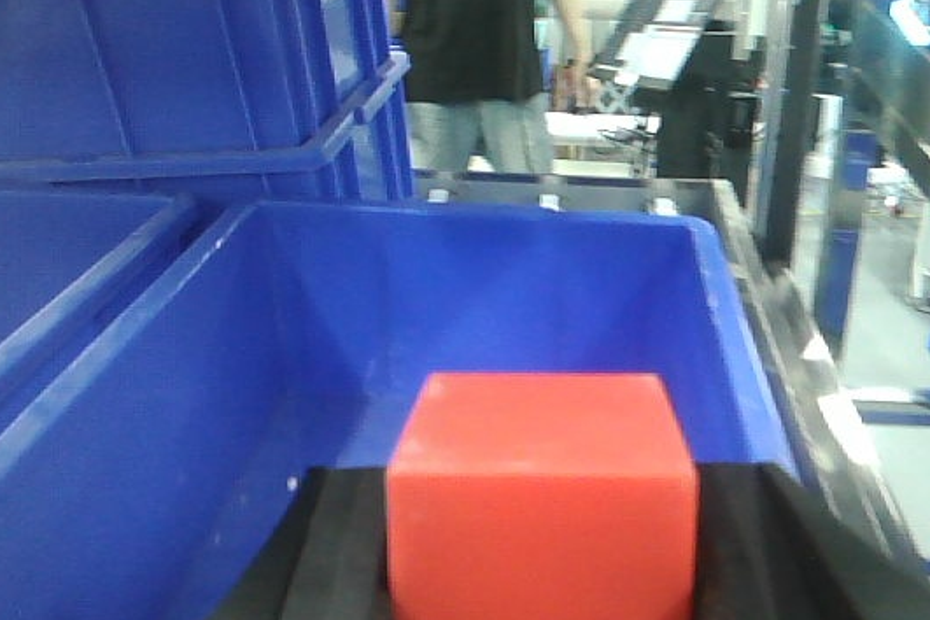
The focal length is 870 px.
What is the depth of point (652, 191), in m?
1.134
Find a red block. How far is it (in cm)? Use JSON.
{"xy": [545, 489], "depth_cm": 9.6}
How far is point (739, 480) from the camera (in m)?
0.110
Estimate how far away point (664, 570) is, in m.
0.101
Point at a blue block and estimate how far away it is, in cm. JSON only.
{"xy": [281, 349], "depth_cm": 68.6}
